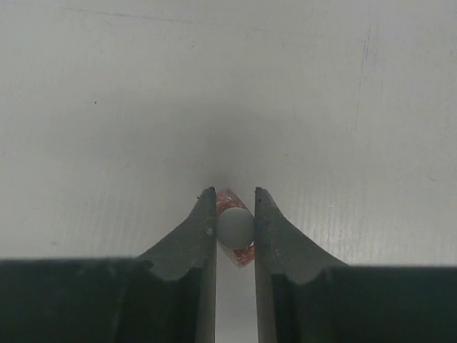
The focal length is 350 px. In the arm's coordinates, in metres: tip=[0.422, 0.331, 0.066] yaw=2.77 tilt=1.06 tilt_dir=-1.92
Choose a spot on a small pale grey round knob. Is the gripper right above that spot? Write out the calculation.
Small pale grey round knob: at (235, 224)
Where the gripper would land: (242, 202)
Error right in the image ≈ 0.000 m
Error up in the image ≈ -0.011 m
Image right, in the arm's axes = (cos(yaw), sin(yaw)) = (cos(2.77), sin(2.77)) = (-0.932, 0.363)
Image up, in the arm's axes = (-sin(yaw), cos(yaw)) = (-0.363, -0.932)
Move = error right × image right + error up × image up = 0.000 × (-0.932, 0.363) + (-0.011) × (-0.363, -0.932) = (0.004, 0.010) m
Goal = tip + move = (0.422, 0.331) + (0.004, 0.010) = (0.426, 0.341) m
Length of the move = √(0.004² + 0.010²) = 0.011 m
Lined up (within 0.02 m)? 0.011 < 0.02, so yes
